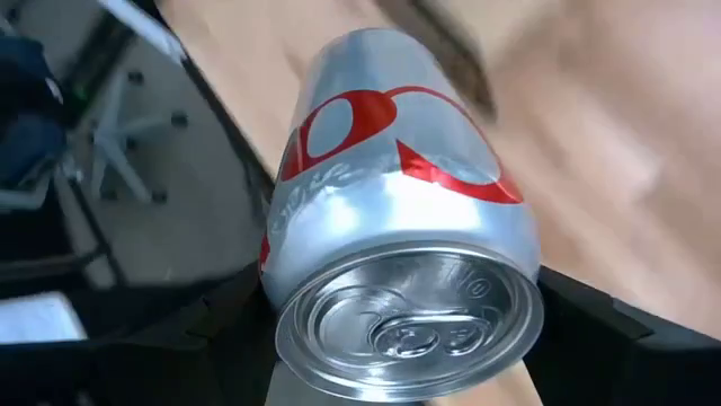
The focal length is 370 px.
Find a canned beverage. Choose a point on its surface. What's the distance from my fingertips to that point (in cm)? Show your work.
Where the fingertips would meet: pixel (403, 265), depth ≈ 10.9 cm
Canned beverage: pixel (399, 252), depth ≈ 7.0 cm
Ahead = object depth − fingertip depth = 7.0 − 10.9 = -3.9 cm
Right of the fingertips ≈ -0.4 cm
Down from the fingertips ≈ -0.9 cm
Distance = √(ahead² + right² + down²) = √((-3.9)² + (-0.4)² + (-0.9)²) = 4.0 cm
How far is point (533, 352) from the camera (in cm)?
8.6
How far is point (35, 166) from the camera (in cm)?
140.2
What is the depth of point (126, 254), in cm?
188.8
